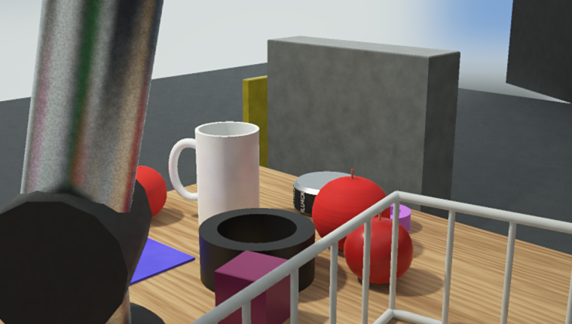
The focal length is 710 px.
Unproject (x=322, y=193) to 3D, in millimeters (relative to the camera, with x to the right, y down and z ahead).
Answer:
(38, 32, 722)

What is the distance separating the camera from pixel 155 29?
0.434 m

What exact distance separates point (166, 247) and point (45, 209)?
0.324 m

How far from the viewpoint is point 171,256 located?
716 mm

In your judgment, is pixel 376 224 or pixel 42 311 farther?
pixel 376 224

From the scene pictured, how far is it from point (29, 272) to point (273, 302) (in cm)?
20.8

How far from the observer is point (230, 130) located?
0.823 m

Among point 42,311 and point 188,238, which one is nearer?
point 42,311

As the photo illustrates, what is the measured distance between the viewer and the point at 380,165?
2407mm

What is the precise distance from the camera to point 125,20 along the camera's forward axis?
411 mm

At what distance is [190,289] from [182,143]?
208 millimetres

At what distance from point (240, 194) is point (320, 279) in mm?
155

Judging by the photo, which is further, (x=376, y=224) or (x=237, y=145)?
(x=237, y=145)

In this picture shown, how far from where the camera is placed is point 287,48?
8.544 ft

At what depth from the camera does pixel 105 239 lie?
1.399 feet

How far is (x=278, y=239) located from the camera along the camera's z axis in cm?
70.7

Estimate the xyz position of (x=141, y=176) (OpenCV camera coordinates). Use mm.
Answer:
(-164, 17, 797)
